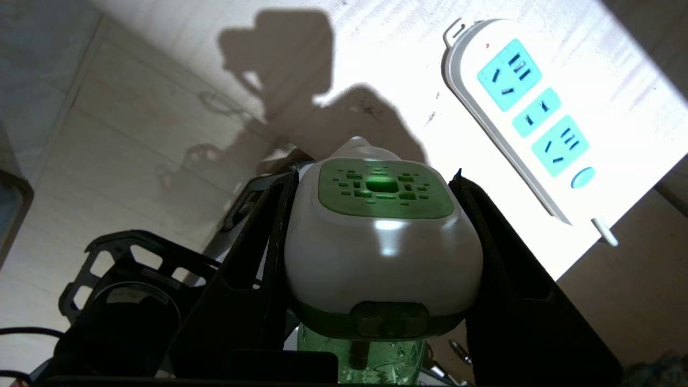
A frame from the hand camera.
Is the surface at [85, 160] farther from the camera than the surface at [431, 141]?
yes
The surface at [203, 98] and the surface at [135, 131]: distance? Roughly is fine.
That's roughly 0.22 meters.
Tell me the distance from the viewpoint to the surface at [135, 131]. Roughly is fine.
0.96 meters.
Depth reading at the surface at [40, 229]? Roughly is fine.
I'd say 1.07 meters.
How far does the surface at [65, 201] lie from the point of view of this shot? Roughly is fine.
Estimated at 1.03 meters.
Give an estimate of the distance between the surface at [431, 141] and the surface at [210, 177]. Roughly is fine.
Somewhere around 0.88 meters.
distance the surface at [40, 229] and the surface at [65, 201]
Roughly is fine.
Estimated: 0.14 meters.
